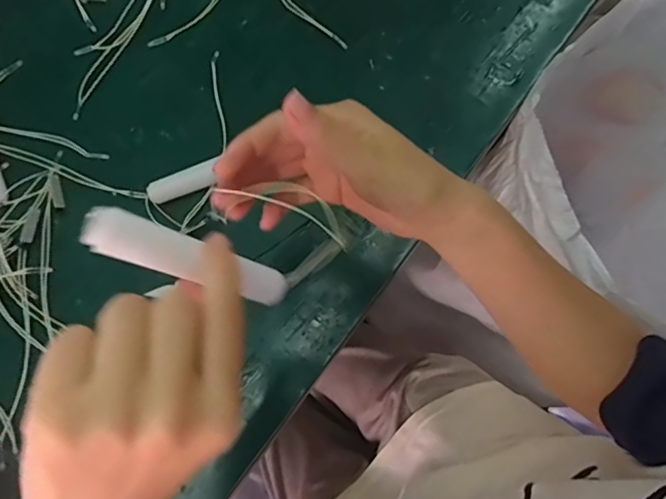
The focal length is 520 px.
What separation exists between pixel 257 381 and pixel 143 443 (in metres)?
0.20

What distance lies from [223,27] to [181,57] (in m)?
0.05

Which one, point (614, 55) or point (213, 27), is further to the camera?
point (614, 55)

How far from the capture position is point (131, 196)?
16.61 inches

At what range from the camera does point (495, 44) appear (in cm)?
47.3

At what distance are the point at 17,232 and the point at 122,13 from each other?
225mm

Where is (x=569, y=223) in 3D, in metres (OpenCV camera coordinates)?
(0.181, -0.020, 0.401)

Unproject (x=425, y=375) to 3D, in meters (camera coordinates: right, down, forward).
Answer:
(0.105, 0.144, 0.600)

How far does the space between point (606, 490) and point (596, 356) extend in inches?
3.28

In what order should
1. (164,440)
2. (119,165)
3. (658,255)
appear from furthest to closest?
(658,255)
(119,165)
(164,440)

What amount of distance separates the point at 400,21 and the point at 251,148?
10.77 inches

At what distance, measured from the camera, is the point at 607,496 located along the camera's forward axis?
321 mm

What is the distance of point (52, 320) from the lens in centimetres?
39.1

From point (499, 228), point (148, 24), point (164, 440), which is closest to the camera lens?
point (164, 440)

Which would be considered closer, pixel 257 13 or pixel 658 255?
pixel 257 13

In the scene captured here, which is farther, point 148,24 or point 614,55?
point 614,55

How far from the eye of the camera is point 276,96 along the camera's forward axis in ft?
1.46

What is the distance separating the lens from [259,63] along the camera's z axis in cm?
46.8

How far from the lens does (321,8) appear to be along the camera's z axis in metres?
0.49

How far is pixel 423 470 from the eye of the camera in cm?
56.8

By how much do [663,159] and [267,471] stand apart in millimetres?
643

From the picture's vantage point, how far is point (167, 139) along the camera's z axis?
1.457 feet

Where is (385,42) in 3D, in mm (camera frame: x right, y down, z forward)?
(47, -186, 470)
